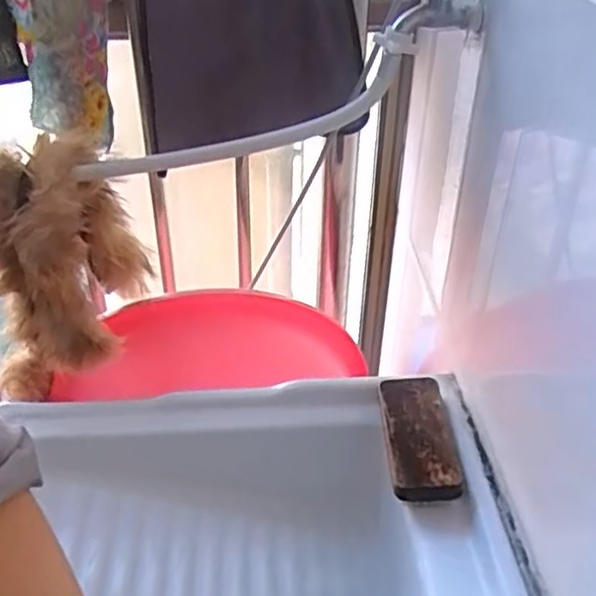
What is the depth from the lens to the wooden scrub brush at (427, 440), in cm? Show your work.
Opposite edges: (411, 377), (432, 503)
Actual size across the view ≈ 12.5 cm
Size in pixels = √((432 - 411)² + (503 - 377)²) = 128 px
Focal length ≈ 650 px
Distance from the camera = focal length × actual size / size in pixels = 650 × 12.5 / 128 = 63.5 cm
